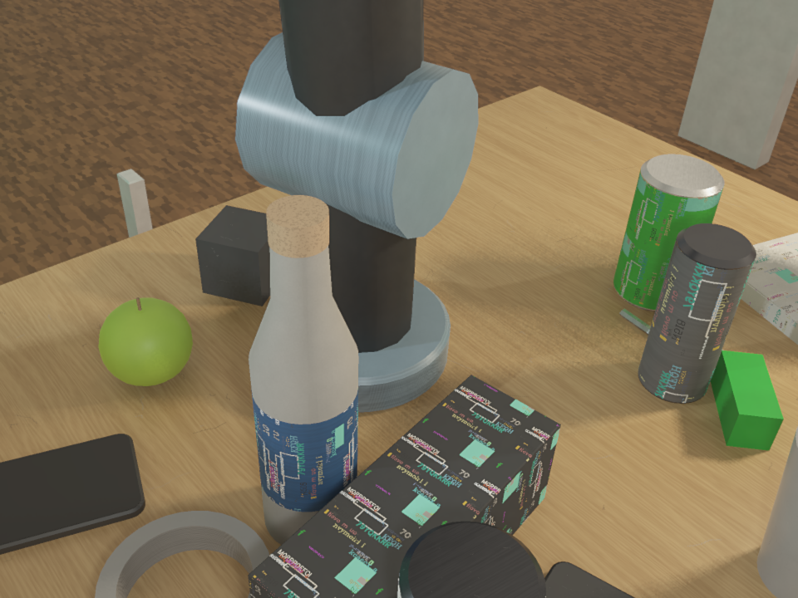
* **the can at column 659, row 221 camera depth (cm):** 67
* **lens-to-block at column 235, row 256 distance (cm):** 69
* **the surface at column 58, row 16/the surface at column 284, row 85 closer to camera:** surface at column 284, row 85
* **depth at the surface at column 286, row 426 (cm):** 45
* **measured depth of the surface at column 795, row 308 (cm):** 71
* **the surface at column 667, row 489 camera range (cm):** 57
